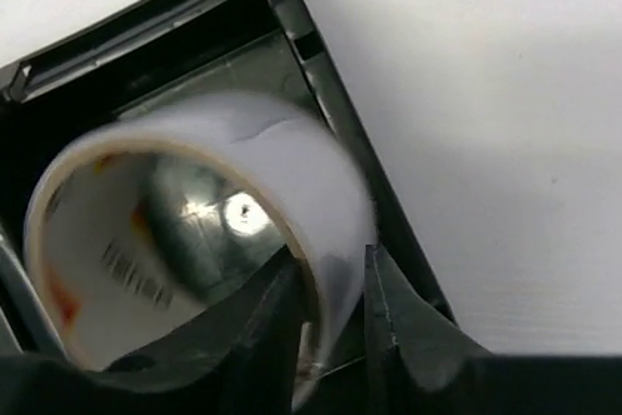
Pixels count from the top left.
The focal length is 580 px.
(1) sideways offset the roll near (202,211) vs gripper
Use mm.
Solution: From here, 53 millimeters left.
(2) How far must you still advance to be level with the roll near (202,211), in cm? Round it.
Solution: Looks like 5 centimeters.
